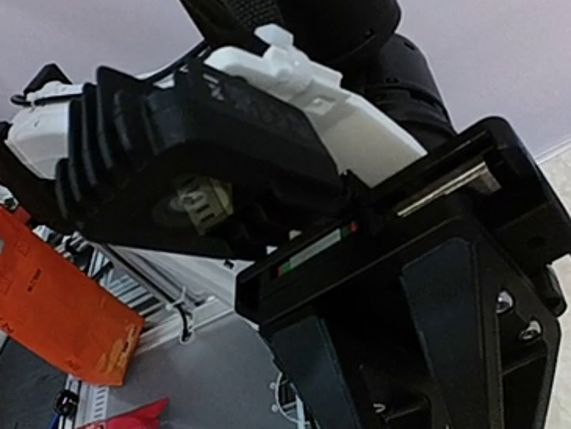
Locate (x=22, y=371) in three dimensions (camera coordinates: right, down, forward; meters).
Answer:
(-1.447, 0.848, 2.601)

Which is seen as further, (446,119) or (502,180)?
(446,119)

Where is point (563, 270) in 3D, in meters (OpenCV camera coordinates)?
(0.285, 0.056, 0.495)

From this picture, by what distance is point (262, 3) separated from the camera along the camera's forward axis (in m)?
0.165

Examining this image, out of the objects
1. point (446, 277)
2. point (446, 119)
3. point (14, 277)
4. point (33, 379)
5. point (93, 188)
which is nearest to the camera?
point (93, 188)

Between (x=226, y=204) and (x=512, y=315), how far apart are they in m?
0.081

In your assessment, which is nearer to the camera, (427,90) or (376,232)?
(376,232)

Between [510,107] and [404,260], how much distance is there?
541mm

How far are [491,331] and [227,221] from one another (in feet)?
0.210

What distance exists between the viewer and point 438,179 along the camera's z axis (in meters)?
0.139

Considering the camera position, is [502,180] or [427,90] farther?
[427,90]

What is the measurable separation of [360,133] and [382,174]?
0.059ft

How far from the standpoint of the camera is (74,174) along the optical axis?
3.45 inches

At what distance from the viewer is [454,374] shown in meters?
0.111

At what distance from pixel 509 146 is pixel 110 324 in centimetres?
74.4

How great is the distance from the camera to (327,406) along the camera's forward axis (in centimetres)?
13.0

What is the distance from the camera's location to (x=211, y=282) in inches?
29.38

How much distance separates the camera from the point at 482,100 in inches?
23.19

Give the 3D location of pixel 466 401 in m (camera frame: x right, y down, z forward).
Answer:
(0.039, 0.041, 0.107)

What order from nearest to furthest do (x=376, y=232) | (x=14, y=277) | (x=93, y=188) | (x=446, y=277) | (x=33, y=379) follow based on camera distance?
(x=93, y=188) < (x=446, y=277) < (x=376, y=232) < (x=14, y=277) < (x=33, y=379)

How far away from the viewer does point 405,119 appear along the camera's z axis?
17.2 centimetres

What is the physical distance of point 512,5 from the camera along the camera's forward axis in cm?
51.1

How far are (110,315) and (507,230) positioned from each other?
28.82 inches
